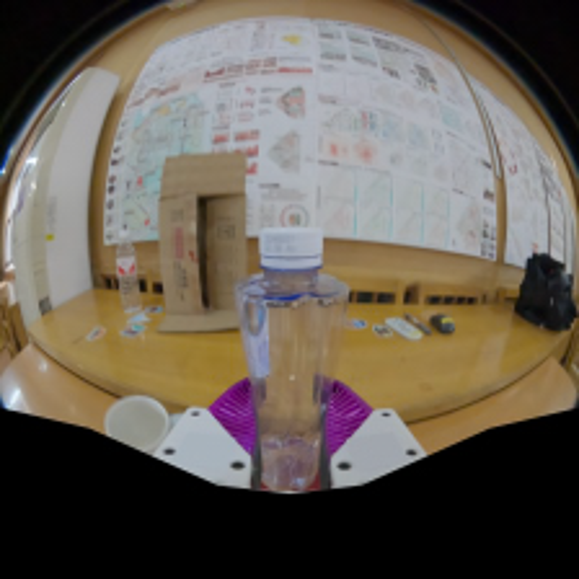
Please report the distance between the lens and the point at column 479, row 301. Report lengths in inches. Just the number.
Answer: 27.9
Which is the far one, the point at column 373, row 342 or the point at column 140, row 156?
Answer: point at column 140, row 156
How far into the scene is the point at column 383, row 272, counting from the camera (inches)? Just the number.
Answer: 27.8
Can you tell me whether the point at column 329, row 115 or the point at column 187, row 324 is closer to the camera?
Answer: point at column 187, row 324
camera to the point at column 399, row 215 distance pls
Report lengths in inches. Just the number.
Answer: 25.4
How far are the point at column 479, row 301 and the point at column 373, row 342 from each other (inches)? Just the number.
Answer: 27.0
